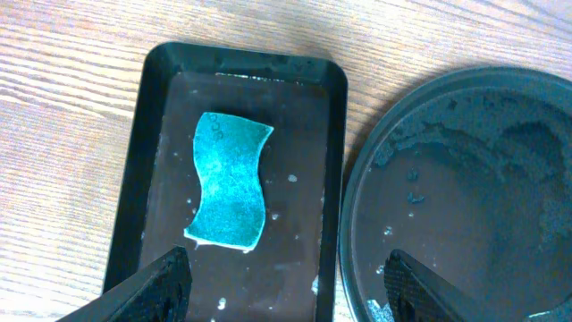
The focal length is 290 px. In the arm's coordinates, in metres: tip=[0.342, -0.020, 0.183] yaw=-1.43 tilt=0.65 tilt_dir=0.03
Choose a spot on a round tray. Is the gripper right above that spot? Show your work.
Round tray: at (458, 198)
Going straight down, the gripper lands at: (270, 232)
Gap right in the picture ≈ 0.191 m
Gap up in the picture ≈ 0.035 m
Picture right, in the arm's axes = (cos(yaw), sin(yaw)) = (cos(-1.43), sin(-1.43)) = (0.140, -0.990)
Picture up, in the arm's axes = (-sin(yaw), cos(yaw)) = (0.990, 0.140)
Move = gap right × picture right + gap up × picture up = 0.191 × (0.140, -0.990) + 0.035 × (0.990, 0.140) = (0.061, -0.184) m
Goal = tip + move = (0.342, -0.020) + (0.061, -0.184) = (0.403, -0.204) m
Length of the move = √(0.061² + (-0.184)²) = 0.194 m
Lined up (within 0.02 m)? 0.194 ≥ 0.02, so no
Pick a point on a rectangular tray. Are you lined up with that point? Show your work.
Rectangular tray: at (282, 90)
Going straight down, the gripper lands at: (270, 232)
Gap right in the picture ≈ 0.010 m
Gap up in the picture ≈ 0.144 m
Picture right, in the arm's axes = (cos(yaw), sin(yaw)) = (cos(-1.43), sin(-1.43)) = (0.140, -0.990)
Picture up, in the arm's axes = (-sin(yaw), cos(yaw)) = (0.990, 0.140)
Move = gap right × picture right + gap up × picture up = 0.010 × (0.140, -0.990) + 0.144 × (0.990, 0.140) = (0.144, 0.010) m
Goal = tip + move = (0.342, -0.020) + (0.144, 0.010) = (0.486, -0.010) m
Length of the move = √(0.144² + 0.010²) = 0.144 m
Lined up (within 0.02 m)? 0.144 ≥ 0.02, so no
